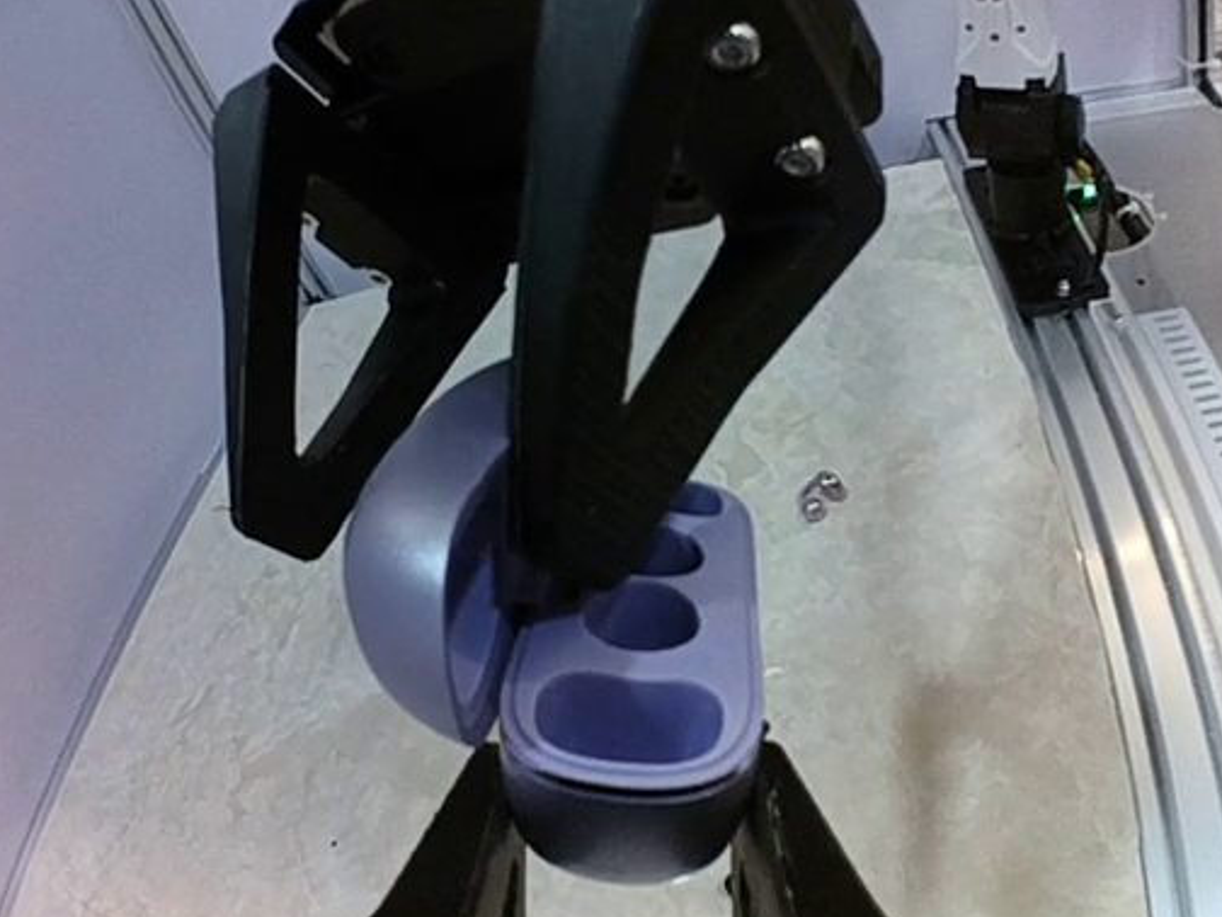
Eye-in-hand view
Query: what is distance between the purple charging case at column 626, row 731 and the hinged lid at column 413, row 573
In inches, please. Round it. Return JSON.
Result: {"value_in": 1}
Query: depth of the hinged lid at column 413, row 573
In inches, please. Round it. Return JSON.
Result: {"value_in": 3}
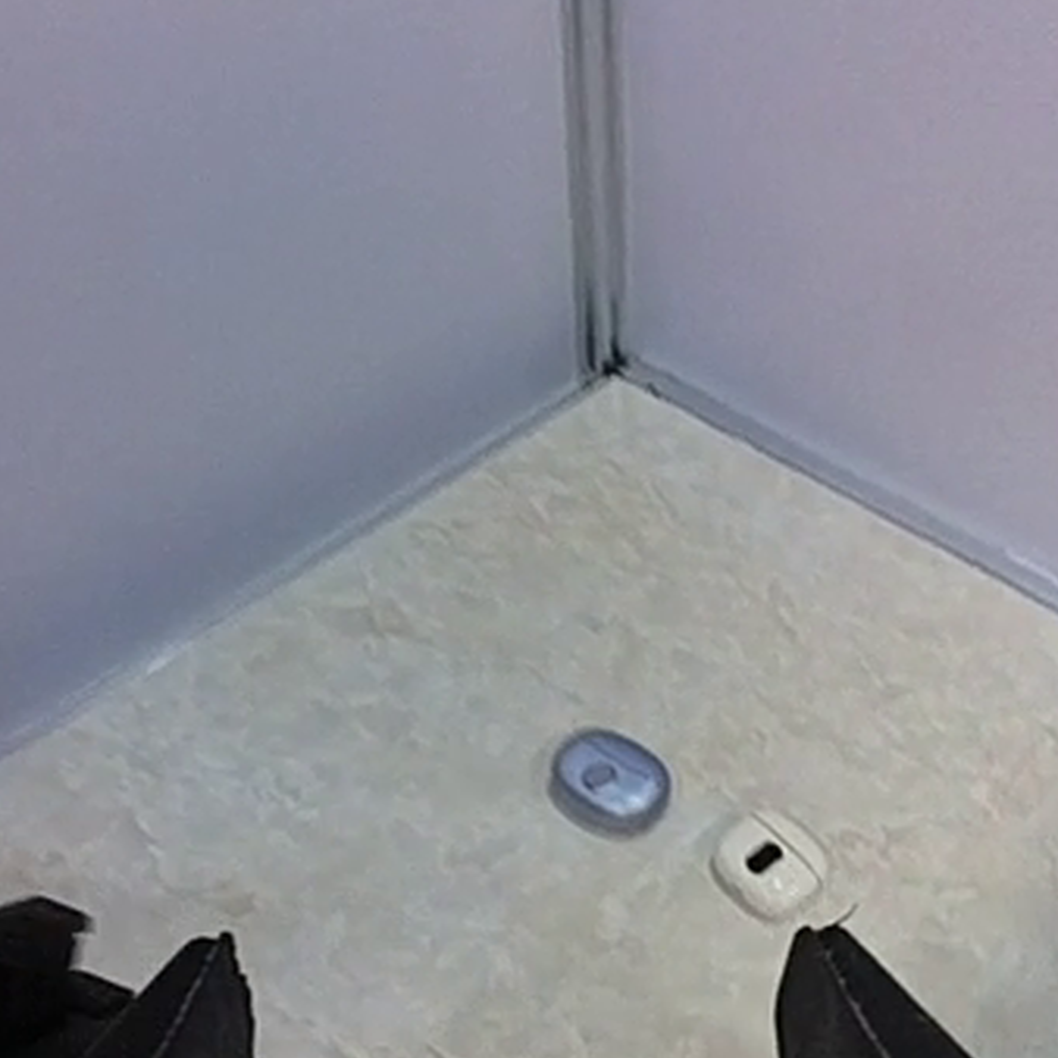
Query: depth of the closed silvery-grey pebble-shaped case at column 611, row 780
In inches, please. Round it. Return JSON.
Result: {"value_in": 20}
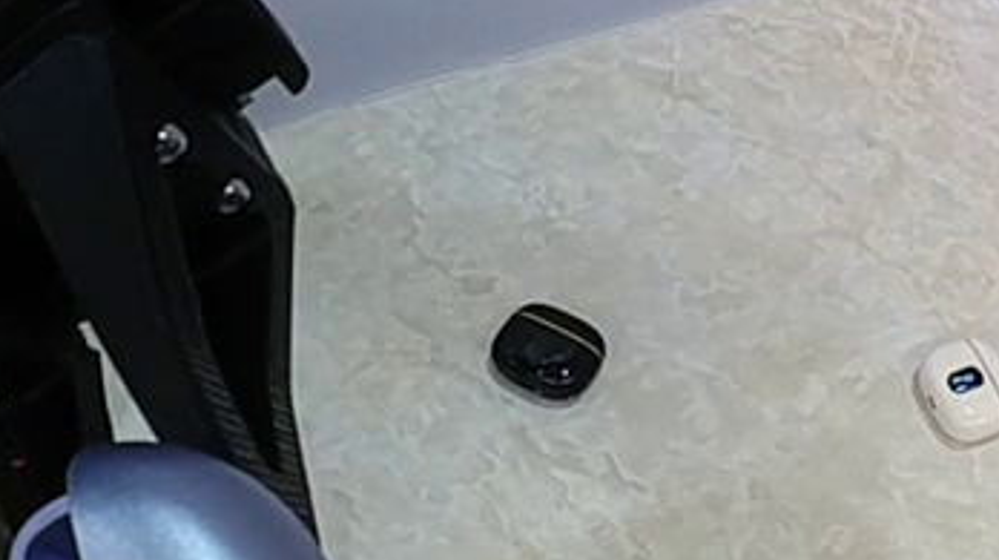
Query: depth of the black case at column 546, row 351
In inches, please. Round it. Return JSON.
Result: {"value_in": 18}
